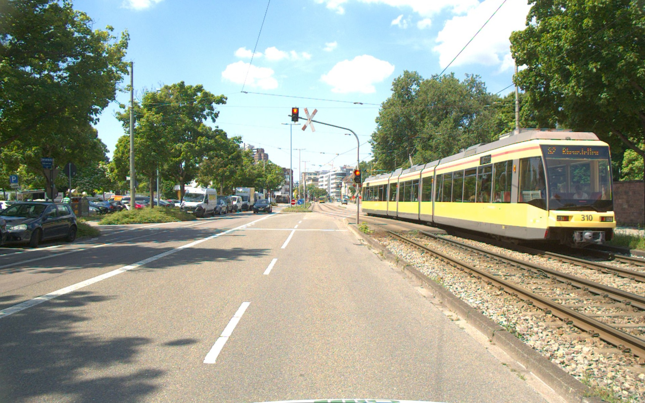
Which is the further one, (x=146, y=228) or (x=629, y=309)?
(x=146, y=228)

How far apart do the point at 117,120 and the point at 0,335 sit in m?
37.6

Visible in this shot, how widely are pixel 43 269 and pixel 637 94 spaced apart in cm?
2406

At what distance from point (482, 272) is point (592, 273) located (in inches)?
109

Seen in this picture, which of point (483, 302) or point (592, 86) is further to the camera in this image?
point (592, 86)

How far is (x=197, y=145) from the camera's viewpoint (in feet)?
165

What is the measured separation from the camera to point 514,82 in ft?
94.2

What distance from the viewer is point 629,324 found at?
7009 mm

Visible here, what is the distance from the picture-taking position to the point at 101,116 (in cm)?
2548

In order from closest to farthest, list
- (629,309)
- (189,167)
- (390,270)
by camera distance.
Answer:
(629,309) < (390,270) < (189,167)

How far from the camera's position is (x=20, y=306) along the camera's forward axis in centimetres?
742

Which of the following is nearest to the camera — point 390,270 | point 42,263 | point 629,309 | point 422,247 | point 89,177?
point 629,309

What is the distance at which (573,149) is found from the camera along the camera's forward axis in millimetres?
14791

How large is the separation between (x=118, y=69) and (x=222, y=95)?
30.2 metres

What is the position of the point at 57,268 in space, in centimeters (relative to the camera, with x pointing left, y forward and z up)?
(601, 1204, -149)

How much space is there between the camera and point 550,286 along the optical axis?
399 inches

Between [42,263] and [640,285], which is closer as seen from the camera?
[640,285]

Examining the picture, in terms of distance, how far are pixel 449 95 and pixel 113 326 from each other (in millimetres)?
68047

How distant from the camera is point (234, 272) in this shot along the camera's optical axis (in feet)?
37.6

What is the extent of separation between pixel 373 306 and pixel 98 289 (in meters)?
4.55

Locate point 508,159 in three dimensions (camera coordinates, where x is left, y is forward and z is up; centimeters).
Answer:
(-563, 1688, 114)

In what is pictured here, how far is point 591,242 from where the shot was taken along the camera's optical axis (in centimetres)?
1422

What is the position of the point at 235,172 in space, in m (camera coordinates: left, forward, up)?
(12.22, 72.24, 3.26)
